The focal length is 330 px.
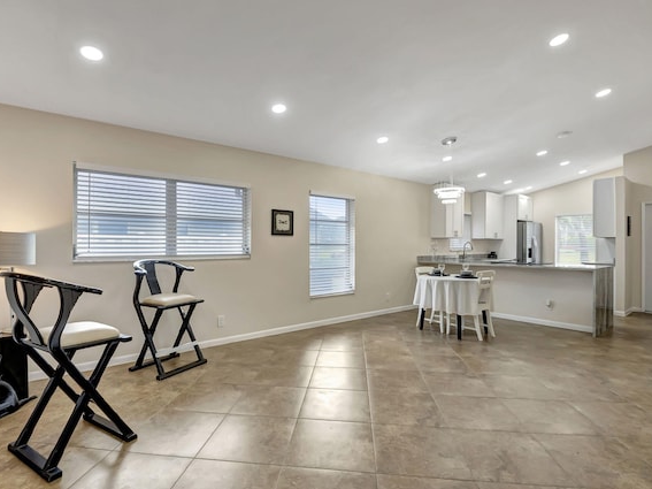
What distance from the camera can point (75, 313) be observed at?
3.13 meters

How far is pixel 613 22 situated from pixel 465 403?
3.29 metres

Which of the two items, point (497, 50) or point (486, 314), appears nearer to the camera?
point (497, 50)

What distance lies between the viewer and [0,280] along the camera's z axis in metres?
2.80

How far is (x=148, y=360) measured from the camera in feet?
11.5

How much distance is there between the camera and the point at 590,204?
795 cm

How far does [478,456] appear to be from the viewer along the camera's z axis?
1972 millimetres

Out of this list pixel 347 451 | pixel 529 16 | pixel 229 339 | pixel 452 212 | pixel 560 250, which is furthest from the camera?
pixel 560 250

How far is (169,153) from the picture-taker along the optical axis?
12.2 feet

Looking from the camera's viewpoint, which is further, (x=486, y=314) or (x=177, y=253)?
(x=486, y=314)

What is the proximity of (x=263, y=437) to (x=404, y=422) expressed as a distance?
97 centimetres

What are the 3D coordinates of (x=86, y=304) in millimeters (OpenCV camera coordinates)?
(-2363, 591, 3191)

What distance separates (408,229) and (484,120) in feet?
9.02

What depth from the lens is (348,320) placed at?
219 inches

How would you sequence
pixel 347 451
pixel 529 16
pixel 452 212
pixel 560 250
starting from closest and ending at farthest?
1. pixel 347 451
2. pixel 529 16
3. pixel 452 212
4. pixel 560 250

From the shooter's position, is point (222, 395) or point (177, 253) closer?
point (222, 395)

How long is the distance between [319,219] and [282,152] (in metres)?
1.21

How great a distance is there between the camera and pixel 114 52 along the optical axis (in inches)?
92.1

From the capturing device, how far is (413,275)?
6691 millimetres

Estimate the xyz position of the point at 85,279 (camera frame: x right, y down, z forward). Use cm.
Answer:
(-237, 34, 319)

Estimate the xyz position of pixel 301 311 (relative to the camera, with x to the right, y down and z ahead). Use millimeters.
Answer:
(-368, 999, 4945)

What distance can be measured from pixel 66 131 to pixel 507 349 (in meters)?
5.36

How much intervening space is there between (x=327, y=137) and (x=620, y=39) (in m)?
2.88
